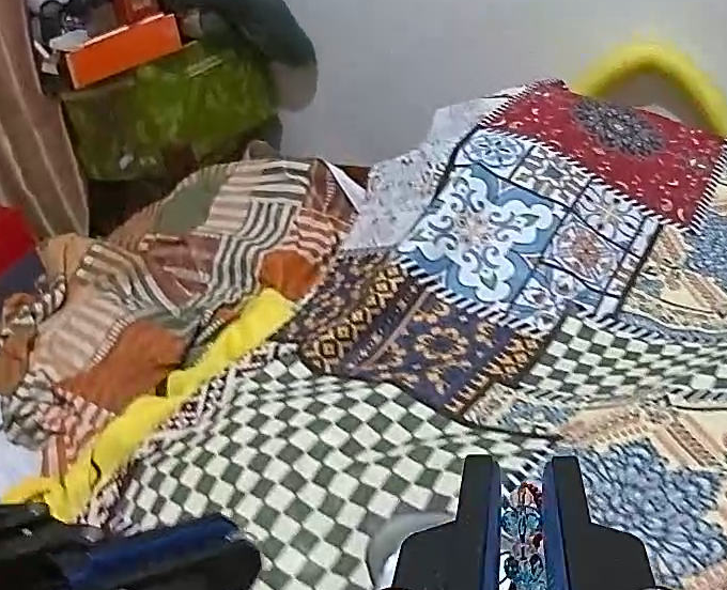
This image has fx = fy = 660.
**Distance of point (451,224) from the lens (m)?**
Point (451,224) is at a depth of 0.588 m.

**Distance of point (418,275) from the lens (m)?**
Point (418,275) is at a depth of 0.562 m.

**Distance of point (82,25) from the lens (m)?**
Point (82,25) is at a depth of 1.482 m.

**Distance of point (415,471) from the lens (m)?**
Point (415,471) is at a depth of 0.393 m.

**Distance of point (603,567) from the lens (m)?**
Point (603,567) is at a depth of 0.081 m.

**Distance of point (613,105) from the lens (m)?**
Point (613,105) is at a depth of 0.738 m.

